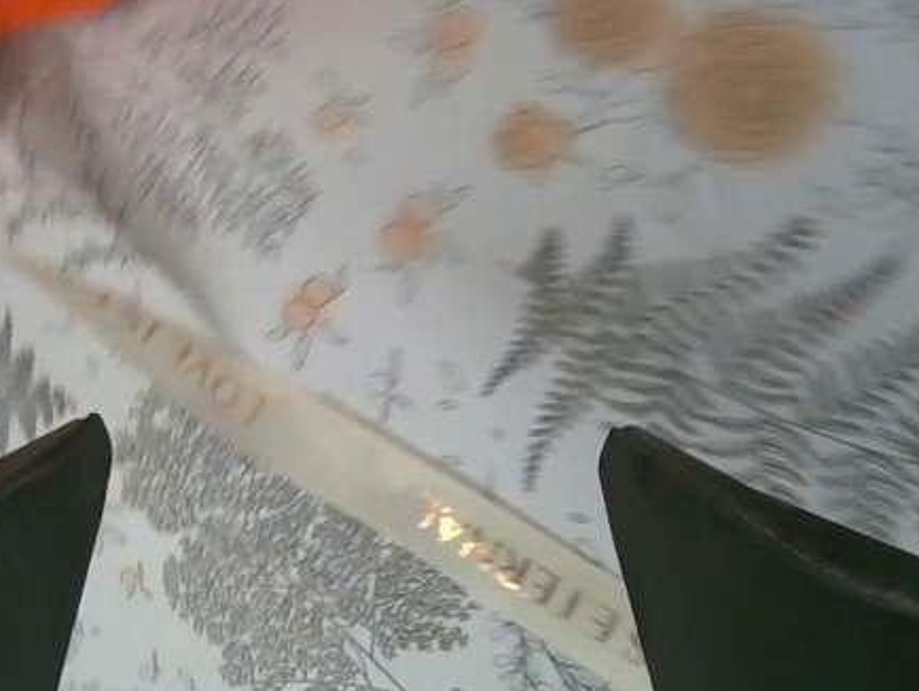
Question: Is the cream ribbon less than 4 cm away from the gripper tips or not? Return a boolean.
Answer: false

